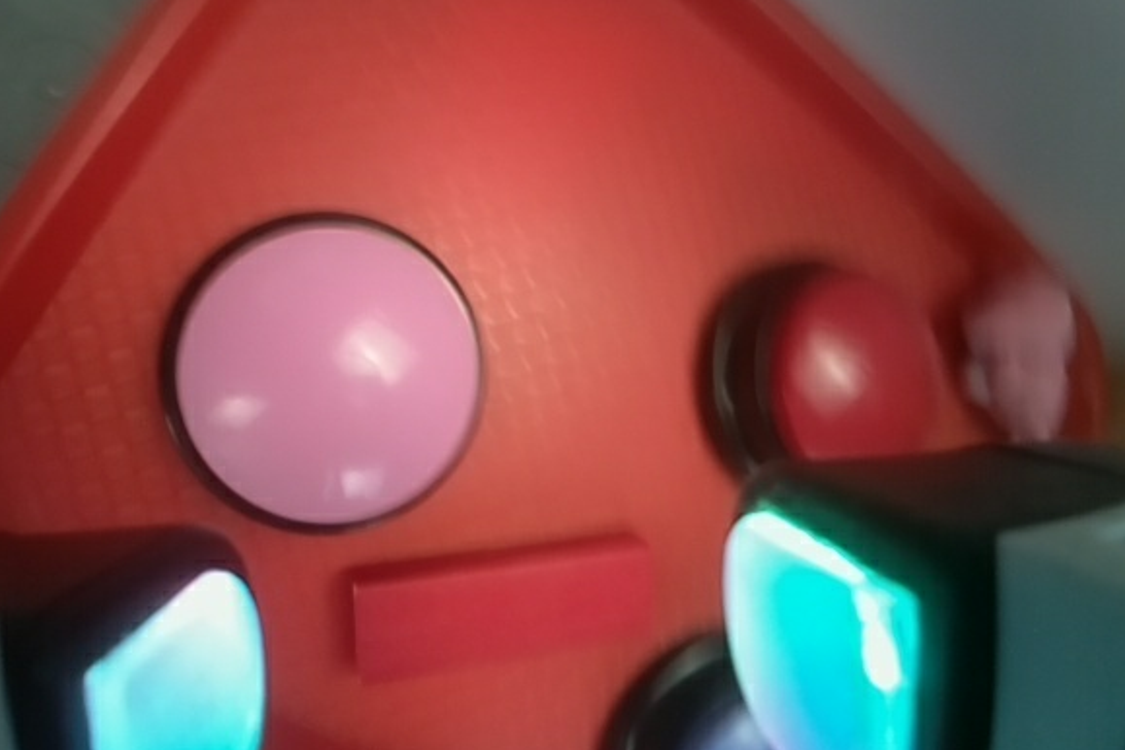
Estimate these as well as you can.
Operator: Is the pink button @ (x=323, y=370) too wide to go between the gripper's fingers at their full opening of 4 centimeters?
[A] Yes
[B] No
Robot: A
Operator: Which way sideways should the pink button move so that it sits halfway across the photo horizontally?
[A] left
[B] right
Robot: B
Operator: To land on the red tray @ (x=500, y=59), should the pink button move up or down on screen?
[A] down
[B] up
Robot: B
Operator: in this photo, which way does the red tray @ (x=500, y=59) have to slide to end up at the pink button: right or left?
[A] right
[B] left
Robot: B
